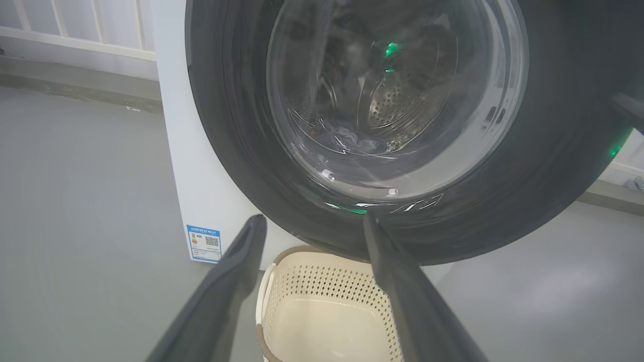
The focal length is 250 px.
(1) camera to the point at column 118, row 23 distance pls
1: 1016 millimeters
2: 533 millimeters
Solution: 1
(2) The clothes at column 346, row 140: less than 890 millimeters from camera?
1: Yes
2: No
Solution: 1
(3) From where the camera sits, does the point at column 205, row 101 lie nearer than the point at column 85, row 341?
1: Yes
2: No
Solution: 1
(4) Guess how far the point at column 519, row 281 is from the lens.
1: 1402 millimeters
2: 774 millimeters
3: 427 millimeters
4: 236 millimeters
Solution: 2
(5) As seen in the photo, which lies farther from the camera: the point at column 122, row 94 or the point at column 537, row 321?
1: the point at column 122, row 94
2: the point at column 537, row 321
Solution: 1
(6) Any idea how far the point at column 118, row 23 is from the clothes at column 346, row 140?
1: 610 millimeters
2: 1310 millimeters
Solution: 2
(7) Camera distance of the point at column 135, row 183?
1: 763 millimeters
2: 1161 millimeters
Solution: 1
